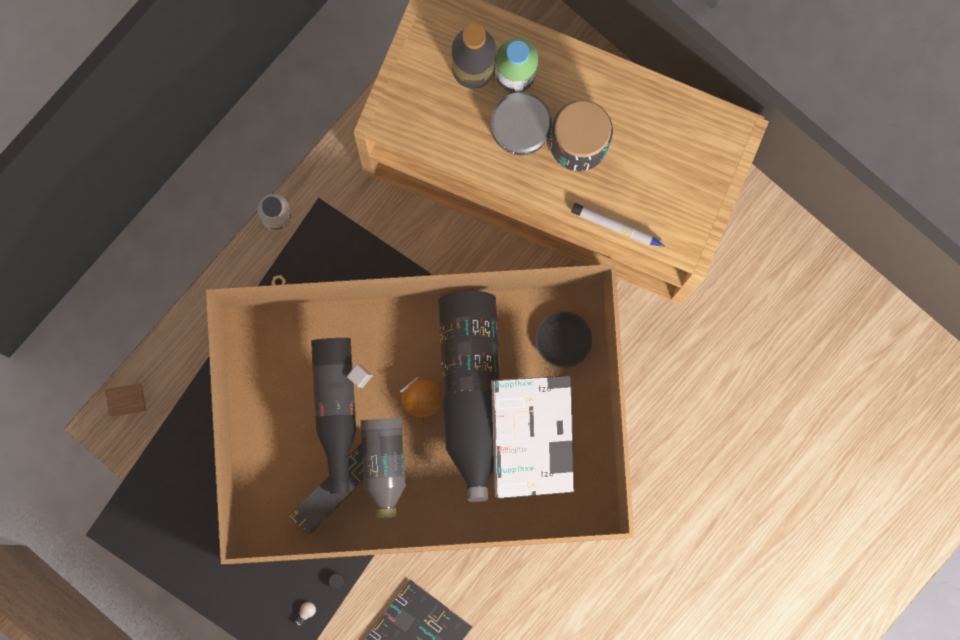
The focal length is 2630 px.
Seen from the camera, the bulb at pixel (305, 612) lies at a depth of four hundred centimetres.
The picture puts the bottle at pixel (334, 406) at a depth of three hundred ninety-two centimetres.
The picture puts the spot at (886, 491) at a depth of four hundred five centimetres.
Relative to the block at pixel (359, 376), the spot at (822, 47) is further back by ninety centimetres.
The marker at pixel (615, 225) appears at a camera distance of three hundred sixty-seven centimetres.
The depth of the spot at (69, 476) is four hundred seventy-three centimetres.
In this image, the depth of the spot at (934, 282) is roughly three hundred eighty-five centimetres.
